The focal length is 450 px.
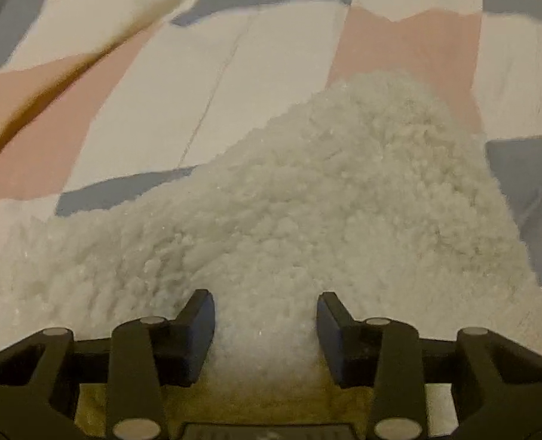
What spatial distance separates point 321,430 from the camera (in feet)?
0.214

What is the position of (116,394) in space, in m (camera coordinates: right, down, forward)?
(-0.027, 0.031, 0.072)

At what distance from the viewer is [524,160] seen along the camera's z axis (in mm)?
293

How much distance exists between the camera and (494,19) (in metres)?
0.340

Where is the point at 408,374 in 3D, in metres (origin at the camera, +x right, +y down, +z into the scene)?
(0.027, 0.030, 0.081)

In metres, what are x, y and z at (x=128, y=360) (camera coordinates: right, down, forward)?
(-0.029, 0.029, 0.085)

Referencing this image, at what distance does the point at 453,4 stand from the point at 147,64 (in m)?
0.266

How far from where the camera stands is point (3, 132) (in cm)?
23.2

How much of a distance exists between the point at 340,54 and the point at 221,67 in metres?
0.079

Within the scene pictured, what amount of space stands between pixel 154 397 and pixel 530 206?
0.293 m

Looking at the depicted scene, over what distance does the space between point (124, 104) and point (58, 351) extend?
190 millimetres

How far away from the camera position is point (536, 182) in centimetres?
29.0

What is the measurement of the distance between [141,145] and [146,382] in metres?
0.178

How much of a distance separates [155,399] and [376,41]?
0.292 m

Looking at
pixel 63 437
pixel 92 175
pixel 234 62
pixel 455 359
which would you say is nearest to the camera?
pixel 63 437

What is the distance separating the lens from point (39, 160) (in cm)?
22.8

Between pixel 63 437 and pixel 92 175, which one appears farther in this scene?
pixel 92 175

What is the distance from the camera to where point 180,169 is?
0.229 metres

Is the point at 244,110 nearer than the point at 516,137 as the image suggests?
Yes

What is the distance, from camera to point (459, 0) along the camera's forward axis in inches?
13.38

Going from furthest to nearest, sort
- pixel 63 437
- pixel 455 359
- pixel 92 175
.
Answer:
pixel 92 175, pixel 455 359, pixel 63 437

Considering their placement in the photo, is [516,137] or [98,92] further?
[516,137]

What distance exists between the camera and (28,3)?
0.875ft
